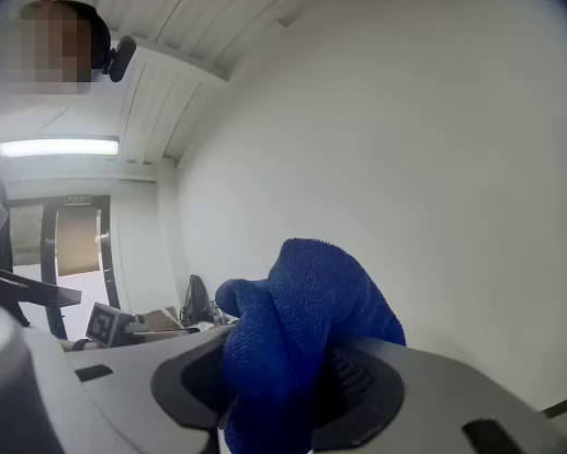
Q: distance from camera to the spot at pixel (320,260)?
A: 3.5 inches
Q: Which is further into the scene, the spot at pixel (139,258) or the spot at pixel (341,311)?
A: the spot at pixel (139,258)
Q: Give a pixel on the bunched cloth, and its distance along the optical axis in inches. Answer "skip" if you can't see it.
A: (295,341), 2.9 inches
